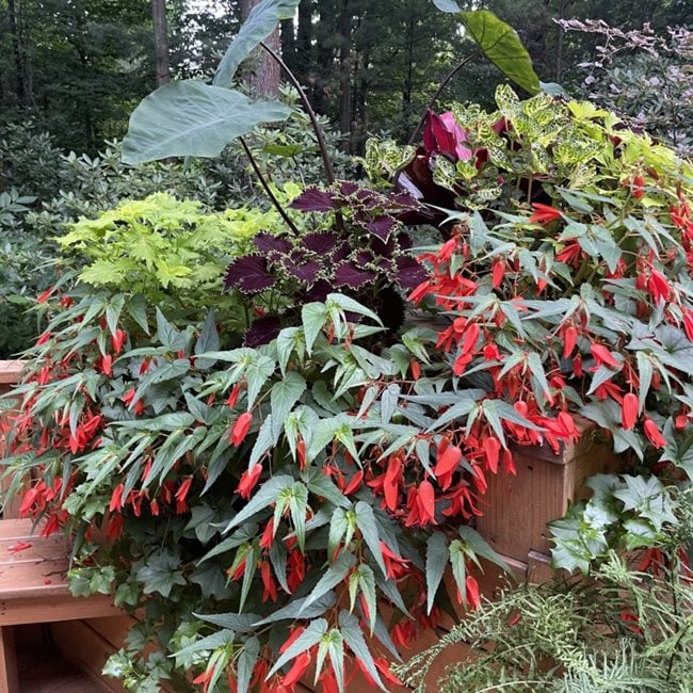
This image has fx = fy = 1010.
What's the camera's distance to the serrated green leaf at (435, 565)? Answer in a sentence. In this image, the depth of the serrated green leaf at (435, 565) is roughly 1.56 metres.
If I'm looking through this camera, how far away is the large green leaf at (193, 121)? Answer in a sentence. From the lens, the large green leaf at (193, 121) is about 1.92 metres away.
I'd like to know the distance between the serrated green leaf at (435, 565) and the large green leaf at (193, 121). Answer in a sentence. Measured in 3D, the distance from the serrated green leaf at (435, 565) to the large green leaf at (193, 121) is 0.95 metres.
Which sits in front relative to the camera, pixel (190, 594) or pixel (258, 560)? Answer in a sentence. Looking at pixel (190, 594) and pixel (258, 560), what sits nearer the lens is pixel (258, 560).
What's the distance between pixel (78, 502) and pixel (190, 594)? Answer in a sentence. The 3D distance between pixel (78, 502) and pixel (190, 594) comes to 0.26 metres.
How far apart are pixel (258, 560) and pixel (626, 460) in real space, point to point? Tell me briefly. Straight-line distance, pixel (258, 560) to pixel (626, 460): 0.64 metres.
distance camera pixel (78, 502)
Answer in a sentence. From the viewpoint of this photo, pixel (78, 502) is 1.82 metres away.
